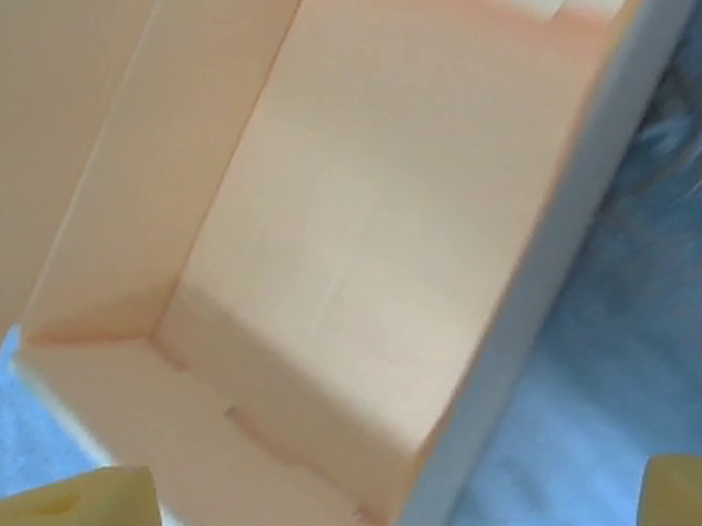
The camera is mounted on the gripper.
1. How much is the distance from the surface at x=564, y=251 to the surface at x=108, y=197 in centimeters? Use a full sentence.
The estimated distance from the surface at x=108, y=197 to the surface at x=564, y=251 is 11.1 cm.
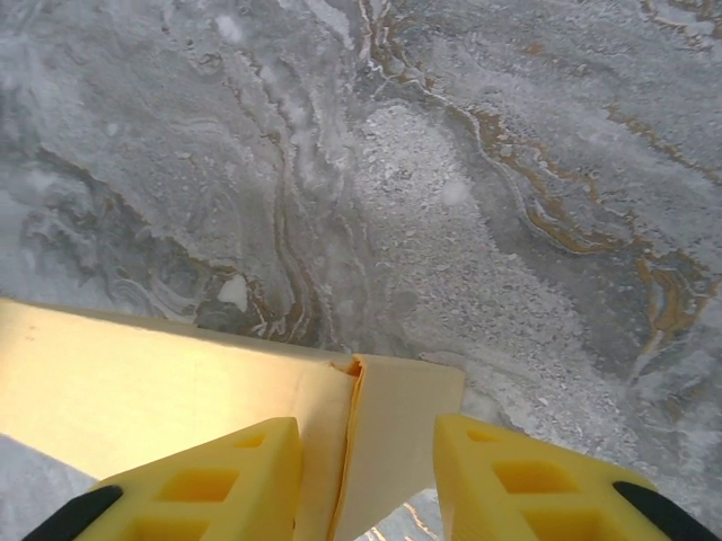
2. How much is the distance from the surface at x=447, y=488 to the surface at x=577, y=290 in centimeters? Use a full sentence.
The estimated distance from the surface at x=577, y=290 to the surface at x=447, y=488 is 11.7 cm.
